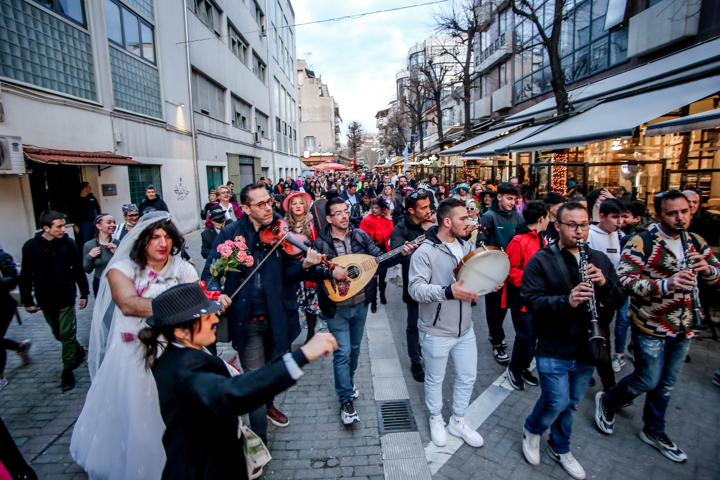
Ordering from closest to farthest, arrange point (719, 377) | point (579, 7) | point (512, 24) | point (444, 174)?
point (719, 377) → point (579, 7) → point (512, 24) → point (444, 174)

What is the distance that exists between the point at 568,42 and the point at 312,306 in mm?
16834

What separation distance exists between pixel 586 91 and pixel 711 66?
17.4 feet

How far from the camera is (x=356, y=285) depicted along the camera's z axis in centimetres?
367

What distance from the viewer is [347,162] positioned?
246ft

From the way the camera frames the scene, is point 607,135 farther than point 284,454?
Yes

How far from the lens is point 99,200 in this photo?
10016 millimetres

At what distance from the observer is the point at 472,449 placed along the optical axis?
331 centimetres

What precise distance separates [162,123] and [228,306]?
12.4m

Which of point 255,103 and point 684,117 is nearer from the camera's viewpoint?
point 684,117

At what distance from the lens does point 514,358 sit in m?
4.23

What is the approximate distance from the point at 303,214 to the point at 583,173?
276 inches

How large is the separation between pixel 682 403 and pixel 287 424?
12.8ft

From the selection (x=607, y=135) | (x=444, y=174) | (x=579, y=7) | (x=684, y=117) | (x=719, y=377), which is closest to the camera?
(x=719, y=377)

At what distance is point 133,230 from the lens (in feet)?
9.84

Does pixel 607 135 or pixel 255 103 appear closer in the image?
pixel 607 135

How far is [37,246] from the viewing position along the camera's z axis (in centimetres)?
433

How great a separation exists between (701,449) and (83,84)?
12407 mm

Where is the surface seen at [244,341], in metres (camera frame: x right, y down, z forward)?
(-0.96, 0.84, 3.21)

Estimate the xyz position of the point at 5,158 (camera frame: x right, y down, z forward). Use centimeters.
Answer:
(-613, -141, 668)

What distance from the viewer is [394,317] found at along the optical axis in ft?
21.4

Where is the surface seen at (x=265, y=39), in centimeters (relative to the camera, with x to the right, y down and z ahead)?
(-690, -1473, 2834)

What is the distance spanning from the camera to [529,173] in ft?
39.3
